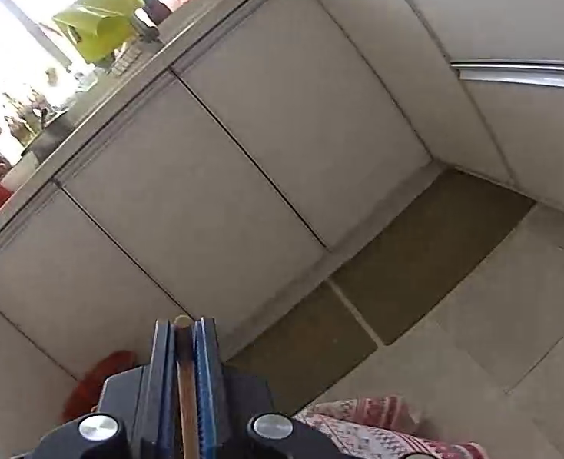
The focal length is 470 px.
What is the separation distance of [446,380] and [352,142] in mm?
668

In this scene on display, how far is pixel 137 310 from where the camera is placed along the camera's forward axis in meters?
1.25

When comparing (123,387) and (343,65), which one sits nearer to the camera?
(123,387)

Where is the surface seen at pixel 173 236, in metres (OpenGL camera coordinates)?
(-0.281, -0.018, -1.209)

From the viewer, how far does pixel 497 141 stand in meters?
0.91

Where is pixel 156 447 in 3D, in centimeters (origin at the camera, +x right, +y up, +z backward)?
(-2.1, -3.9, -7.5)

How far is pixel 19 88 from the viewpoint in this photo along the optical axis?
1550 mm

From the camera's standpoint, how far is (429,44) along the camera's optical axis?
0.85m

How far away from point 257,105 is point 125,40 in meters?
0.58

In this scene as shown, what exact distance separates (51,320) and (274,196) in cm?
70.9

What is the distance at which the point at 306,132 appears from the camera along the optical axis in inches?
47.68

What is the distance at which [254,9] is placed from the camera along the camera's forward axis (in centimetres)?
108.3

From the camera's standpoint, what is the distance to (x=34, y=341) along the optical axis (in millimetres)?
1206

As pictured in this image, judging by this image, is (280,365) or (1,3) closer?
(280,365)

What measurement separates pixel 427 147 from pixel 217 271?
0.69 meters

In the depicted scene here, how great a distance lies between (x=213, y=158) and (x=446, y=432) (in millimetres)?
827

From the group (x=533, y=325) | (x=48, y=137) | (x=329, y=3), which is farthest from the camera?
(x=48, y=137)

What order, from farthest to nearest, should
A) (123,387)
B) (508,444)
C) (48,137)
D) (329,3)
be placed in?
(48,137) > (329,3) > (508,444) > (123,387)

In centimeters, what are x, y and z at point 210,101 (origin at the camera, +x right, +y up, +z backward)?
(-17.1, 31.6, -112.8)

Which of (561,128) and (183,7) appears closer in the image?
(561,128)

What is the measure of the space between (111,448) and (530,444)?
771 millimetres

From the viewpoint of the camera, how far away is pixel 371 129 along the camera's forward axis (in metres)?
1.25

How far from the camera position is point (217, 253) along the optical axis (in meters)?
1.25
